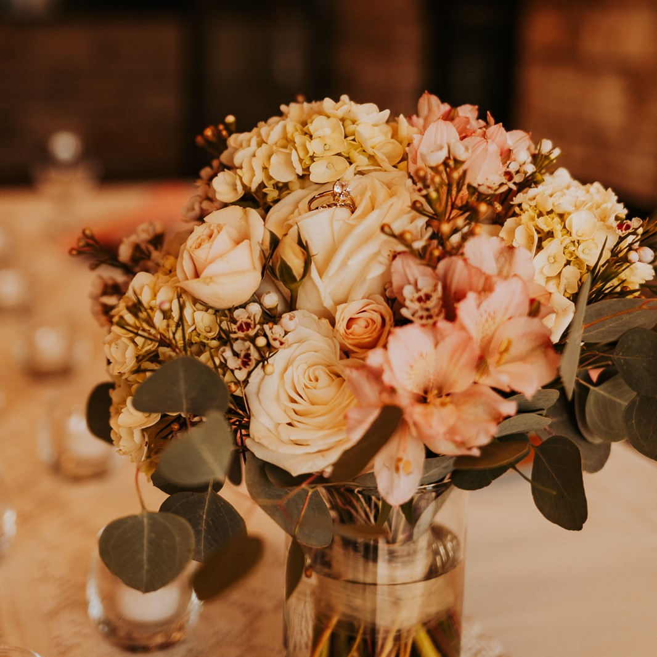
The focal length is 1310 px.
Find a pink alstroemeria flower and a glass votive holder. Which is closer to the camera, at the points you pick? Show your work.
Pink alstroemeria flower: pixel (424, 401), depth ≈ 54.5 cm
Glass votive holder: pixel (140, 609), depth ≈ 69.6 cm
Compare the depths: 54.5 < 69.6
Closer to the camera: pink alstroemeria flower
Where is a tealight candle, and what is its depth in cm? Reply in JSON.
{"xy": [73, 444], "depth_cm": 86.8}
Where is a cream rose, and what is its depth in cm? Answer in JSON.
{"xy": [301, 400], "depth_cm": 56.5}
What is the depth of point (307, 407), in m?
0.56
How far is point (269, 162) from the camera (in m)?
0.61
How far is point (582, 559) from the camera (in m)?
0.80
